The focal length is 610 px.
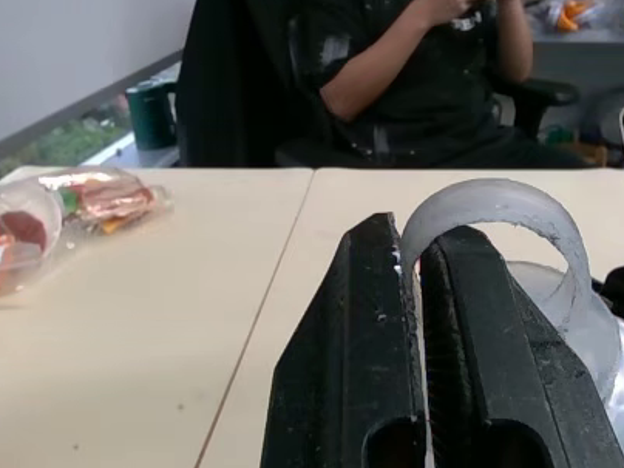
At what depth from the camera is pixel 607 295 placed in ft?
0.518

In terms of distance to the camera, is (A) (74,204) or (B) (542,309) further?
(A) (74,204)

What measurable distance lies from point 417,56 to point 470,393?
3.736 feet

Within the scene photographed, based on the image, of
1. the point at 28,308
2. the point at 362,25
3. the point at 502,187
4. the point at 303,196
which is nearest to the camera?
the point at 502,187

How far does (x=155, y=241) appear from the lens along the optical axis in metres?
0.590

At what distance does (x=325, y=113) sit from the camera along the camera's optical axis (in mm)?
1168

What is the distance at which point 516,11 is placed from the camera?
1.161m

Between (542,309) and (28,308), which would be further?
(28,308)

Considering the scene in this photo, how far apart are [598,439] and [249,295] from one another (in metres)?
0.456

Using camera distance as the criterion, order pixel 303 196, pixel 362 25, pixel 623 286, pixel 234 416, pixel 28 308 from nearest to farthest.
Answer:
pixel 623 286, pixel 234 416, pixel 28 308, pixel 303 196, pixel 362 25

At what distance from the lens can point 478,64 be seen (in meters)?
1.199

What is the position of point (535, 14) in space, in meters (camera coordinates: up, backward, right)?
(0.540, -1.436, 0.547)

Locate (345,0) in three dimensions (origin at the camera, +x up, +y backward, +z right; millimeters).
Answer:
(451, -1147, 63)

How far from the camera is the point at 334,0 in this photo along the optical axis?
1.145 m

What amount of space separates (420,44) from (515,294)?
112.9cm

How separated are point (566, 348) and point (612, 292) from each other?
9.9cm

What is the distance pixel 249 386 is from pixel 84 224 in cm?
27.1

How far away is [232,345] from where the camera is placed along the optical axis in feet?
1.501

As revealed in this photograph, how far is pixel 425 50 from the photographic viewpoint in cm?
113.5

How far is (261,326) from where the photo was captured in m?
0.474

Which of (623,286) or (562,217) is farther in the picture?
(623,286)

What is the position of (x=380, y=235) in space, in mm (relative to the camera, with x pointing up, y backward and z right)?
(0, -86, 10)
